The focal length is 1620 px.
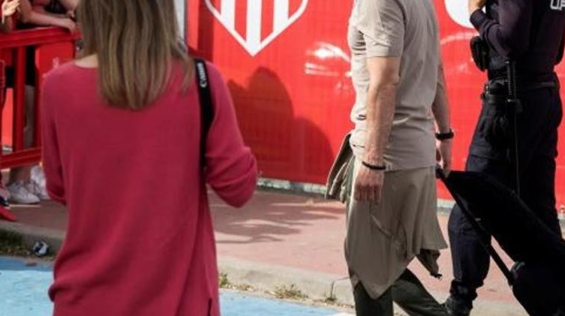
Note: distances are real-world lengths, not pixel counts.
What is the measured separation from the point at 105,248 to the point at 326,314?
4.22 m

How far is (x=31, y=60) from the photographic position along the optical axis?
1128 cm

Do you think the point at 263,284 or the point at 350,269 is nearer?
the point at 350,269

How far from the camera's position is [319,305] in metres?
8.49

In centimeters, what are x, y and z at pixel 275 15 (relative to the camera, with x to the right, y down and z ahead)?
(-5, -102, 1157)

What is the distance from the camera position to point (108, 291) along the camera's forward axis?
4106 millimetres

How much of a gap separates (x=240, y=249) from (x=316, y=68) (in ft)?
7.33

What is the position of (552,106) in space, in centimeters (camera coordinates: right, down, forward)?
(123, -23, 731)

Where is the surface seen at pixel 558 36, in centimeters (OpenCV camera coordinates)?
(126, -55, 734)

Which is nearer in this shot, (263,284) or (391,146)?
(391,146)

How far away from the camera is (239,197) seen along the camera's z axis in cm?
428

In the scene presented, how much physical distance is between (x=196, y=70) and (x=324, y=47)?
23.7ft

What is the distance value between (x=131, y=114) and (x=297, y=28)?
293 inches

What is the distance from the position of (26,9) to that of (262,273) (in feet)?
10.4

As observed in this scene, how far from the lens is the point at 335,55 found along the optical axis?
36.9 ft

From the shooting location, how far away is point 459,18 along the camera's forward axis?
1054 centimetres

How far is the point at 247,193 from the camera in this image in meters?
4.28

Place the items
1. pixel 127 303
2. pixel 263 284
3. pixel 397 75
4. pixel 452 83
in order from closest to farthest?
pixel 127 303 → pixel 397 75 → pixel 263 284 → pixel 452 83

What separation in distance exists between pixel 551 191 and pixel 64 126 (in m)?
3.74

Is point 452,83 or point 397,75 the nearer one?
point 397,75

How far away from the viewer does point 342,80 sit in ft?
36.8

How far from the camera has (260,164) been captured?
38.4 feet

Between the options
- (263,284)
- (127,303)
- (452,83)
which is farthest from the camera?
(452,83)
